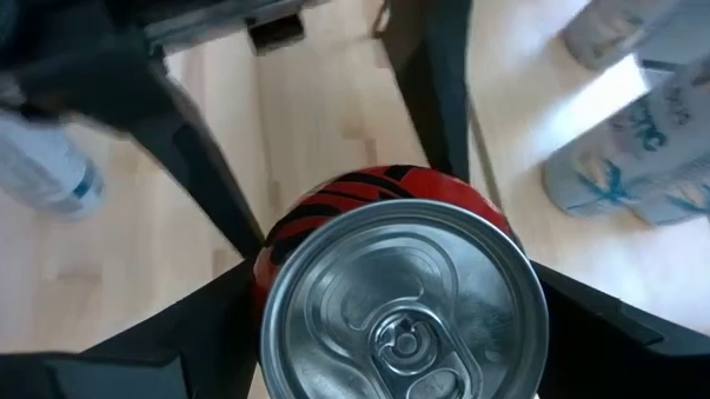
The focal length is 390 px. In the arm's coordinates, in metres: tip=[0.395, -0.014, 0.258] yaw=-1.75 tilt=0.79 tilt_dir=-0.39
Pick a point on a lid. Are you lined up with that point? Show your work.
Lid: pixel (405, 328)
Spot straight below the gripper: (395, 274)
Error right in the picture ≈ -0.008 m (measured in the arm's xy plane; from this camera angle, the point appears right of the landing spot)
Error up in the picture ≈ -0.019 m
Picture right, in the arm's axes = (cos(yaw), sin(yaw)) = (cos(-1.75), sin(-1.75)) = (-0.178, -0.984)
Picture up, in the arm's axes = (-sin(yaw), cos(yaw)) = (0.984, -0.178)
Move = error right * picture right + error up * picture up = -0.008 * (-0.178, -0.984) + (-0.019) * (0.984, -0.178) = (-0.017, 0.011) m
New position = tip + move = (0.395, -0.014) + (-0.017, 0.011) = (0.378, -0.003) m
Distance to move = sqrt((-0.017)^2 + 0.011^2) = 0.02025 m
Lined up (within 0.02 m)? 0.02025 >= 0.02, so no
